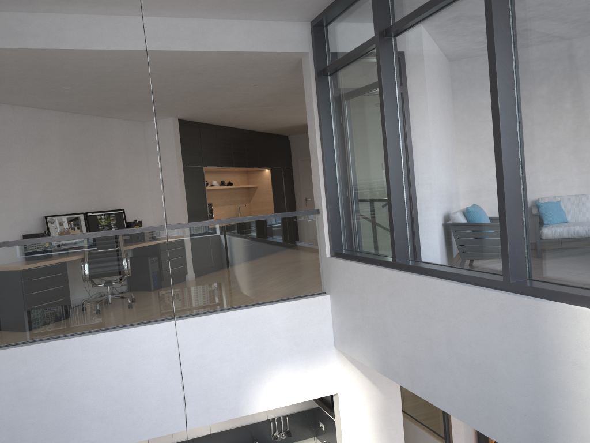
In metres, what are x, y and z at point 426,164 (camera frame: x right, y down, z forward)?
(0.98, -0.43, 3.82)

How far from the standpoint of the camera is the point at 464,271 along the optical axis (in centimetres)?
344

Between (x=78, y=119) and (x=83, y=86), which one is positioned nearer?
(x=83, y=86)

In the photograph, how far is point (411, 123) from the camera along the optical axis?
3.94 m

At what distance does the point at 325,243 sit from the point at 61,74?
3199 millimetres

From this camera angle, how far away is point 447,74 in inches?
137

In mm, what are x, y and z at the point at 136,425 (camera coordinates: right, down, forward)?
(-1453, 1870, 4677)

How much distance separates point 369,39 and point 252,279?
8.22 ft

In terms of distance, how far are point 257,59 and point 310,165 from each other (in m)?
7.09

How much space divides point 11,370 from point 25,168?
10.2 ft

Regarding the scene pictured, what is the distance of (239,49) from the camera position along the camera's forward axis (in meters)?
4.95

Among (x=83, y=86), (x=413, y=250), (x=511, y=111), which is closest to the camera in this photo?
(x=511, y=111)

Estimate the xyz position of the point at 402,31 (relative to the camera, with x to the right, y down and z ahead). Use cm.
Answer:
(83, -146, 393)

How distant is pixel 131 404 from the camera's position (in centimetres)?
466

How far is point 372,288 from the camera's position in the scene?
4451mm

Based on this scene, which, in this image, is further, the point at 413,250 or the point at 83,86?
the point at 83,86

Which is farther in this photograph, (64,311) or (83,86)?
(83,86)

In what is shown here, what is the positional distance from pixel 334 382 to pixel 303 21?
3.72 meters

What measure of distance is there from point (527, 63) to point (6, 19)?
4034 mm

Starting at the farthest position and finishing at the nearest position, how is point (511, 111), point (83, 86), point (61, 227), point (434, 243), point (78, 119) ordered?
1. point (78, 119)
2. point (61, 227)
3. point (83, 86)
4. point (434, 243)
5. point (511, 111)

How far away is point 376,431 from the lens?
18.3 feet

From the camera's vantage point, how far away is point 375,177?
454 centimetres

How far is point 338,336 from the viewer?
5.24 meters
